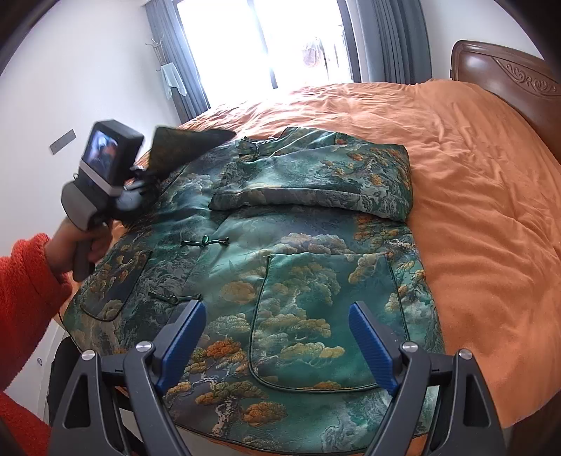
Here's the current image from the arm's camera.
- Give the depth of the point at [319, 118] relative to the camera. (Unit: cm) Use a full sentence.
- In camera coordinates, the point at [319, 118] has a depth of 60.9 cm.
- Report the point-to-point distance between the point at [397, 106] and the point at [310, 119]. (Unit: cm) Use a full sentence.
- Measured in 3D, the distance from the point at [397, 106] to the point at [310, 119] is 41.7 cm.
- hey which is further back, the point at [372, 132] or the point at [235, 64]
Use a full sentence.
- Depth comparison of the point at [372, 132] and the point at [235, 64]: the farther is the point at [235, 64].
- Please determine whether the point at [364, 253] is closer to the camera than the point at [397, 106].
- yes
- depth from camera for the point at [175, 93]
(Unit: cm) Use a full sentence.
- From where the picture was taken, the point at [175, 93] is about 182.7 cm away.
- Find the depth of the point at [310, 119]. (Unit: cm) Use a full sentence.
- The distance between the lens and the point at [310, 119] is 62.1 cm.
